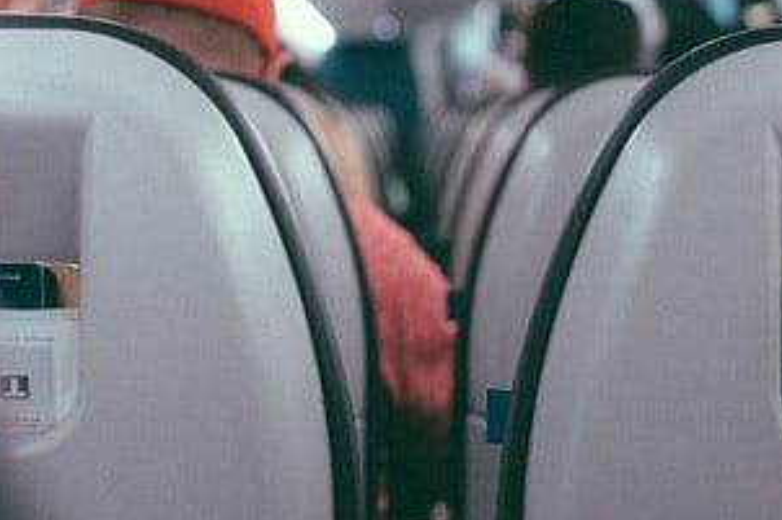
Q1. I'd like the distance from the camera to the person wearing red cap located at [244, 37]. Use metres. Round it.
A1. About 2.6 meters

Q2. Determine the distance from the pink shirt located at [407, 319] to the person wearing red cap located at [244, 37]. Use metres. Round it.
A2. About 0.4 meters

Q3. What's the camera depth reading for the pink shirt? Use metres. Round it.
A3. About 2.4 meters

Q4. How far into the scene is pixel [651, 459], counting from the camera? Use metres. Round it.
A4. About 1.7 meters

